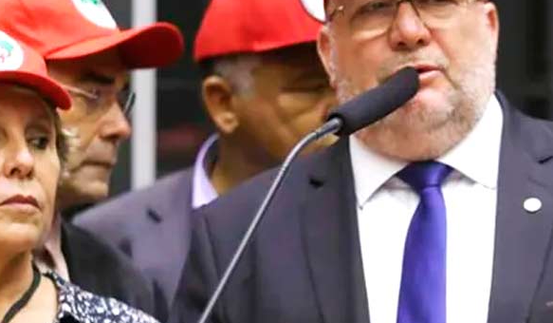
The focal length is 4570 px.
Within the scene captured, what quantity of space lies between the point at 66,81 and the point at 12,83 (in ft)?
5.49

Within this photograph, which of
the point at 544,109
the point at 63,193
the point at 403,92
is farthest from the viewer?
the point at 544,109

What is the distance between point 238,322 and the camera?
7552 millimetres

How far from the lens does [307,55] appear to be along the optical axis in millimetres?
11179

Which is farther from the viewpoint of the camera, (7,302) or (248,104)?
(248,104)

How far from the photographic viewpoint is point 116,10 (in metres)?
15.2

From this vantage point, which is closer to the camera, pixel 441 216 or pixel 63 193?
pixel 441 216

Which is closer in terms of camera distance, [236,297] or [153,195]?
[236,297]

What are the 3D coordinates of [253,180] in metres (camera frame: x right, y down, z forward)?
(-0.04, 0.03, 7.97)

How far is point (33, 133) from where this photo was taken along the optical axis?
8.68m

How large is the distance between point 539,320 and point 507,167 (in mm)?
426

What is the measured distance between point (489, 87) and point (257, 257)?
0.51 meters

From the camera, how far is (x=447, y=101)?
25.0 feet

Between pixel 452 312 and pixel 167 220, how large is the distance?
12.5 ft

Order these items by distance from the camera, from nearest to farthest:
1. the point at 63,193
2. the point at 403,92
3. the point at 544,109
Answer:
the point at 403,92 < the point at 63,193 < the point at 544,109

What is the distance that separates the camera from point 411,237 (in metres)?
7.52

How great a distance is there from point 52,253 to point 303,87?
1.44 meters

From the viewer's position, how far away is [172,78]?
1545 cm

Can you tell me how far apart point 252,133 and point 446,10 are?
11.4 feet

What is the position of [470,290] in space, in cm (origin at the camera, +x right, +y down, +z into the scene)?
(32, 21, 744)

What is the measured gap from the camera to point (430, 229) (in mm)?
7498

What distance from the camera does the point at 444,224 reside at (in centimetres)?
752

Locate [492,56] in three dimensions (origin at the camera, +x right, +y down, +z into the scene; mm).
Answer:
(375, -182, 7907)
